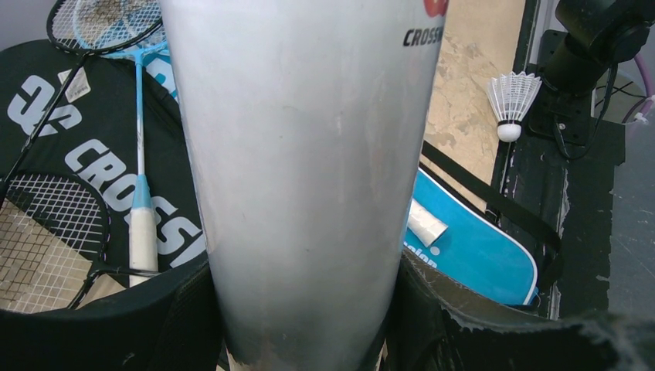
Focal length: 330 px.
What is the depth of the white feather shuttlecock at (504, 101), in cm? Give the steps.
True size ≈ 5.1 cm
Edges: (487, 94), (526, 111)
Size in pixels = √((526 − 487)² + (111 − 94)²) = 43 px
Depth = focal length × true size / size in pixels = 330 × 5.1 / 43 = 39.1 cm
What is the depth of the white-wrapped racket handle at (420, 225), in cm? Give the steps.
True size ≈ 2.7 cm
Edges: (414, 233), (430, 213)
Size in pixels = √((430 − 414)² + (233 − 213)²) = 26 px
Depth = focal length × true size / size in pixels = 330 × 2.7 / 26 = 34.3 cm
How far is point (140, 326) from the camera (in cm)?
6.6
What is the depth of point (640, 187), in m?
0.374
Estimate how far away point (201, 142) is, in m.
0.069
